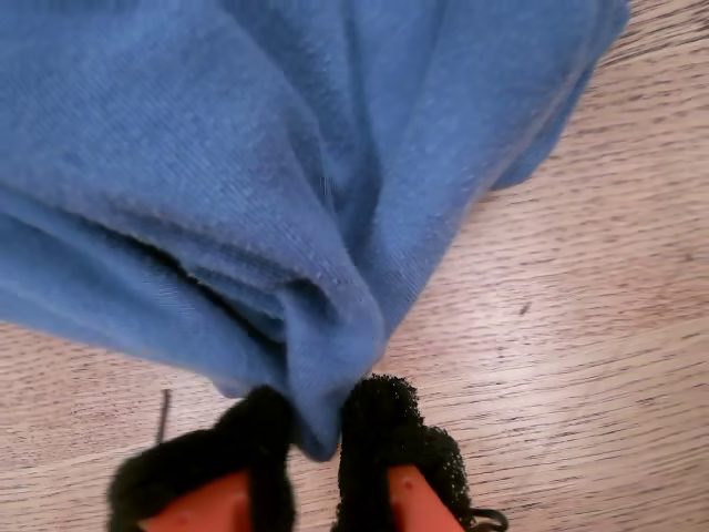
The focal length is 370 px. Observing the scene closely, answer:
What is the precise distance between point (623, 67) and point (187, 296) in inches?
5.29

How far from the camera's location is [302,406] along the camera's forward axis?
10.2 centimetres

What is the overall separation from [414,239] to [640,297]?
2.53 inches

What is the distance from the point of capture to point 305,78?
10.4 cm

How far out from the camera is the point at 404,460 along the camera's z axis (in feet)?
0.266

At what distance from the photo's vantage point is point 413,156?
0.314 feet

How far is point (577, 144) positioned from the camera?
103 millimetres

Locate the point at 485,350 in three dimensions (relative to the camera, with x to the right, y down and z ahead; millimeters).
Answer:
(46, 25, 108)

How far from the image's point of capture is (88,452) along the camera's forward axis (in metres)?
0.126

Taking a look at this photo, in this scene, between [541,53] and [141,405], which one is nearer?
[541,53]

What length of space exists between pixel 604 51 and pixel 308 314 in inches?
4.15

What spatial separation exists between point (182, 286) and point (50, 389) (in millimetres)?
66

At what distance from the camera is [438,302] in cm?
10.9

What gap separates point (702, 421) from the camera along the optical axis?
101 mm

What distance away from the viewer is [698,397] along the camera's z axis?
0.101 metres

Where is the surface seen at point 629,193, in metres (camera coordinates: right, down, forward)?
(0.083, -0.019, 0.101)

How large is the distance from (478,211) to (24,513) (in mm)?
183

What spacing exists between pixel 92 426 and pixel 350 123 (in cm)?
12.8

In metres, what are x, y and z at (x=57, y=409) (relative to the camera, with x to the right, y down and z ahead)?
(-0.090, 0.049, 0.127)
